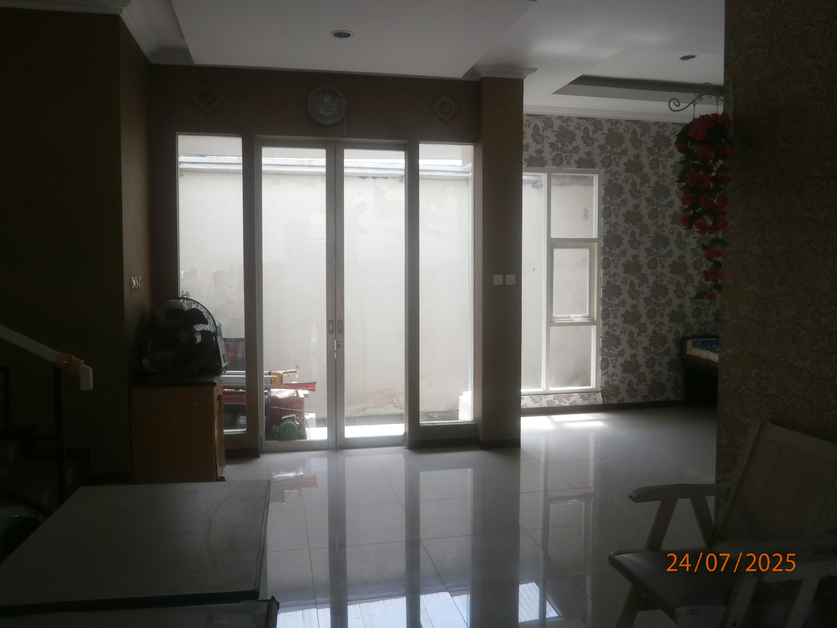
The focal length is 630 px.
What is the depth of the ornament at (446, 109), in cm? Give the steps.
Opposite edges: (437, 98), (453, 116)
Physical span ≈ 19.7 cm
Apparent span = √((453 - 437)² + (116 - 98)²) = 24 px
Depth = focal length · physical span / apparent span = 630 · 19.7 / 24 = 517.1 cm
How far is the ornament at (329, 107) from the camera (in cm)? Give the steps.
Opposite edges: (326, 84), (326, 125)
Physical span ≈ 31.7 cm
Apparent span = 125 - 84 = 41 px
Depth = focal length · physical span / apparent span = 630 · 31.7 / 41 = 487.1 cm
